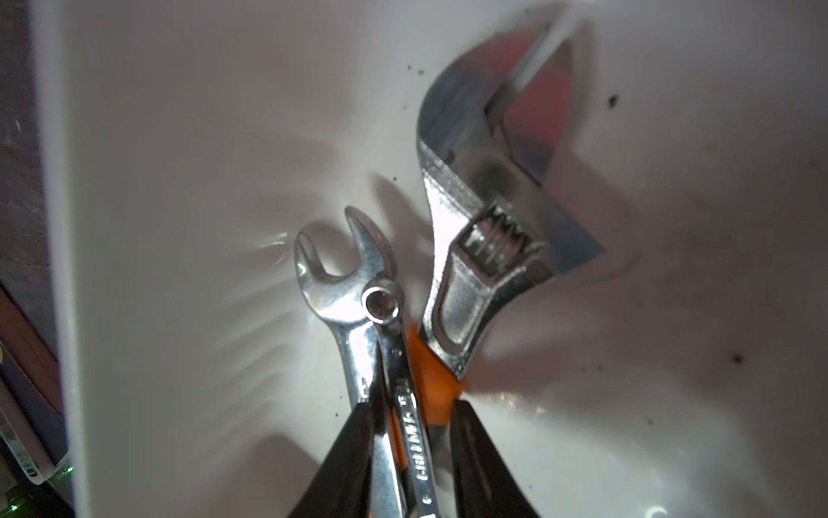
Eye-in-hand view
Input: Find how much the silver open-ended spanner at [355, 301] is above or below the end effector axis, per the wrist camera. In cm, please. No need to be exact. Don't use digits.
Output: Up by three centimetres.
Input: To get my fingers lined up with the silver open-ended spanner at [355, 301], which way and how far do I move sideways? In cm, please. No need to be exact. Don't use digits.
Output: Left by two centimetres.
